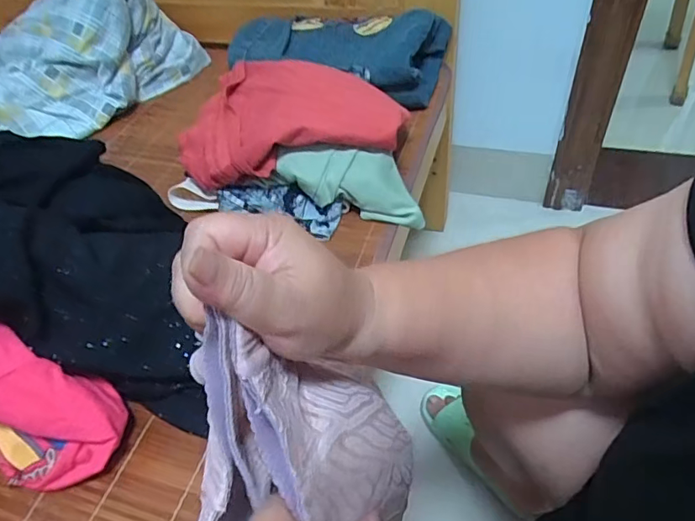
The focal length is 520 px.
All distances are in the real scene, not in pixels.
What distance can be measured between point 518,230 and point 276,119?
77.6 centimetres

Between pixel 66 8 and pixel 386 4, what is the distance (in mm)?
494

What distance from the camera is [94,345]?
416 millimetres

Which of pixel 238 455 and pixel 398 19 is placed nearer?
pixel 238 455

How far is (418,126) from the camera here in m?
0.69

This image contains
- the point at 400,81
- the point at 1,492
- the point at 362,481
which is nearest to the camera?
the point at 362,481

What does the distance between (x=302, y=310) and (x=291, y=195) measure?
38.3 centimetres

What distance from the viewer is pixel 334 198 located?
1.882 ft

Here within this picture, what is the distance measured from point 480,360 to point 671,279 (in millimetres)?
110

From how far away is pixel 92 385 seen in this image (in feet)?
1.41

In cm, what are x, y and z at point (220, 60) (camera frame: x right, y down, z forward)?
(-22.9, -36.2, 93.9)

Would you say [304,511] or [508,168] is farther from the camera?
[508,168]

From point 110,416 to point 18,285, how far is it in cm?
12.3

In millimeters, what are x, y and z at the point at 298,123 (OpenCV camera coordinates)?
(-52, -147, 554)

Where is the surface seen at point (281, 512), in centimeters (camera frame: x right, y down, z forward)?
(-3.2, 12.2, 25.1)

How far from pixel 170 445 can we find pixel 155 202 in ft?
0.86

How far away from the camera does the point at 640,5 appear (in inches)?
32.19

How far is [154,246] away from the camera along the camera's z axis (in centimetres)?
47.6

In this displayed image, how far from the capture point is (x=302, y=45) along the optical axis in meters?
0.77

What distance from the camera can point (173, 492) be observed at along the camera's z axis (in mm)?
403

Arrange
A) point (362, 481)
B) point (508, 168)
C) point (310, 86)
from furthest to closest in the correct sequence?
1. point (508, 168)
2. point (310, 86)
3. point (362, 481)

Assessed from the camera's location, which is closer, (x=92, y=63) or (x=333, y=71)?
(x=333, y=71)

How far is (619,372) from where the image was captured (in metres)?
0.32
